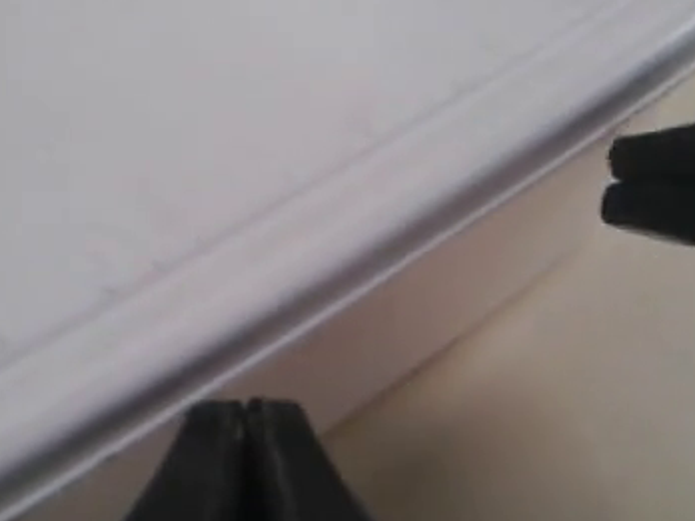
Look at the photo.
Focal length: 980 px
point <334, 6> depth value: 15.0 centimeters
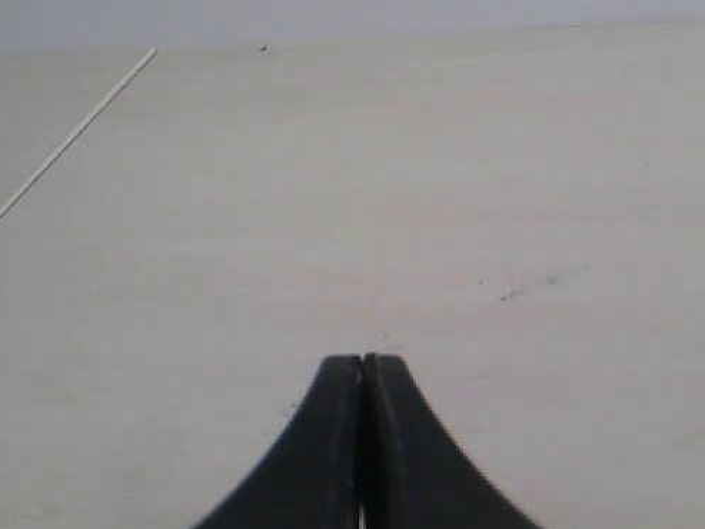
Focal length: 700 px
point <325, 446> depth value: 8.7 centimeters
